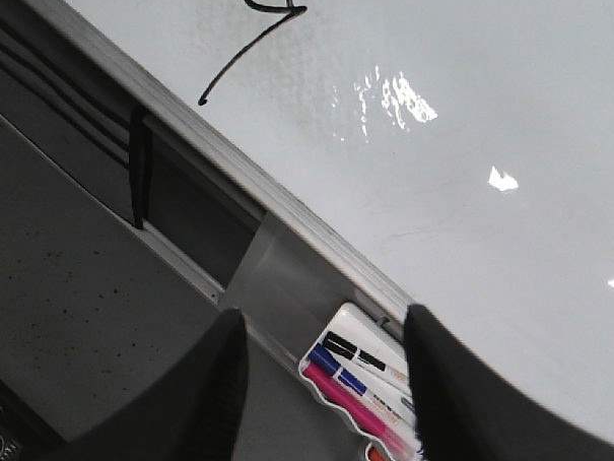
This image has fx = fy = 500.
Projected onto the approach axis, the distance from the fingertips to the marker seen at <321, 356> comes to 0.282 meters.
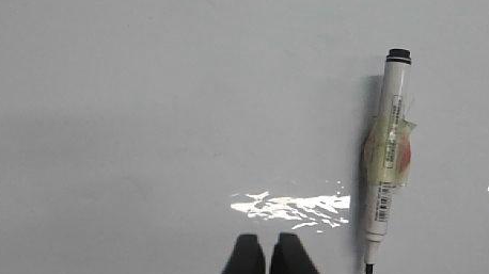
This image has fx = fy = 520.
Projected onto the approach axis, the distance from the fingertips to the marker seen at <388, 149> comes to 0.189 meters.
